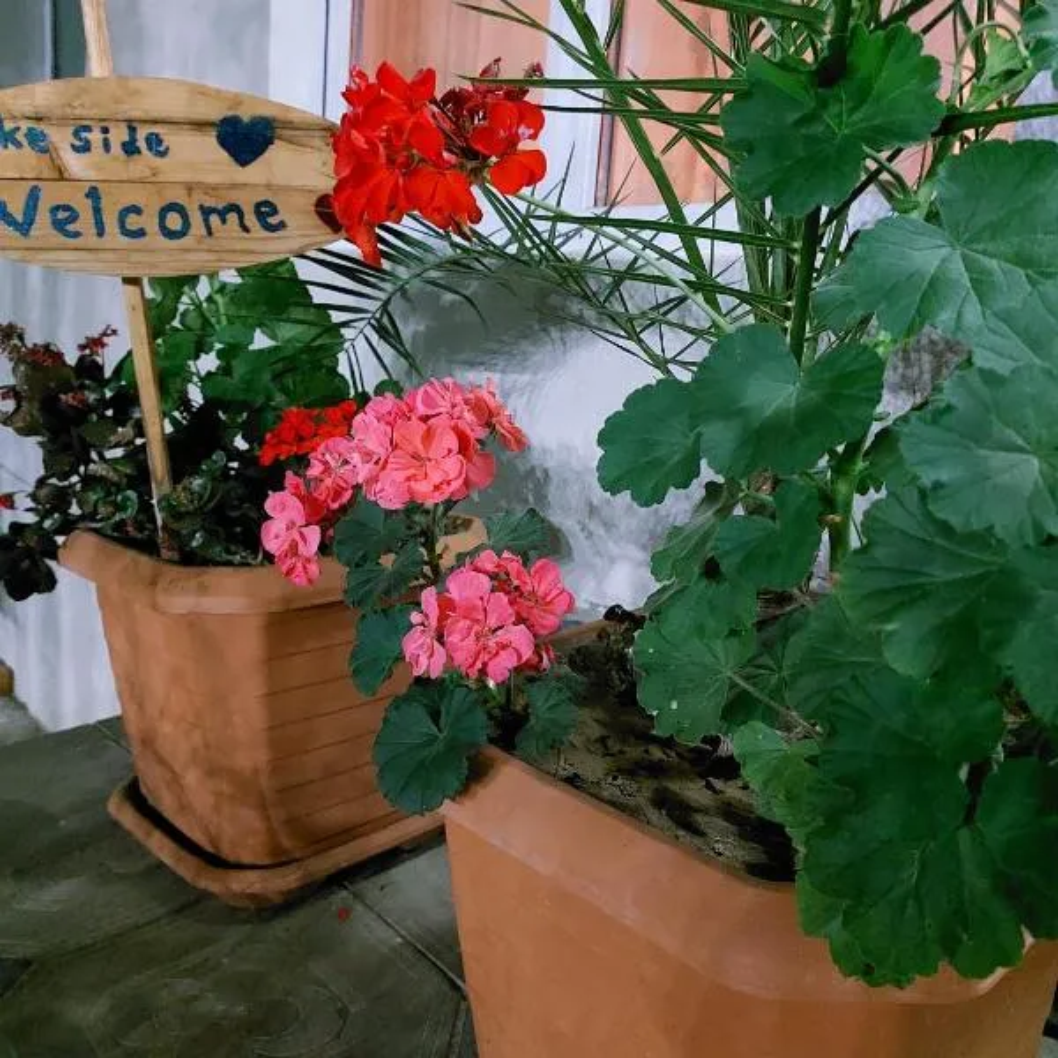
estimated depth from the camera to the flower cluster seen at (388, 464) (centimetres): 93
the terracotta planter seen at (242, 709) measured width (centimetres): 37
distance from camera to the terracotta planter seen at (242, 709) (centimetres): 124
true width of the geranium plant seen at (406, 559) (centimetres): 17
